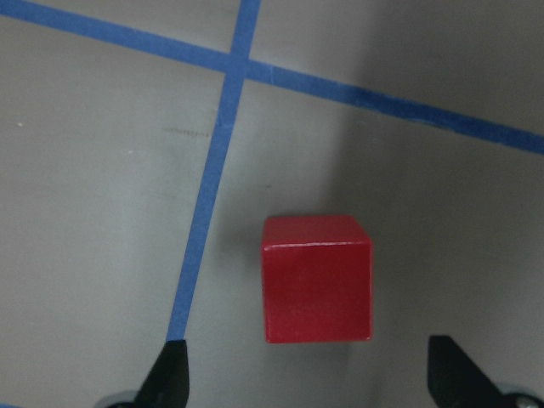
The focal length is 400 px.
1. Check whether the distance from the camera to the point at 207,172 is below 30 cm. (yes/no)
Yes.
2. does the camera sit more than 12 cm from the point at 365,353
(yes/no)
Yes.
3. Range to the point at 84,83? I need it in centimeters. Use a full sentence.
Looking through the camera, the point at 84,83 is about 20.2 cm away.
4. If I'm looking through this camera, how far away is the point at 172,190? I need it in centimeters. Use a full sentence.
The point at 172,190 sits 21.5 cm from the camera.
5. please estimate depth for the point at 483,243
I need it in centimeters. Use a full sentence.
The distance from the camera to the point at 483,243 comes out to 22.3 cm.
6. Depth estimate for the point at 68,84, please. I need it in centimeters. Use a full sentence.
The estimated depth of the point at 68,84 from the camera is 20.2 cm.
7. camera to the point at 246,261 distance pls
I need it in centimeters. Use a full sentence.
In this image, the depth of the point at 246,261 is roughly 22.5 cm.
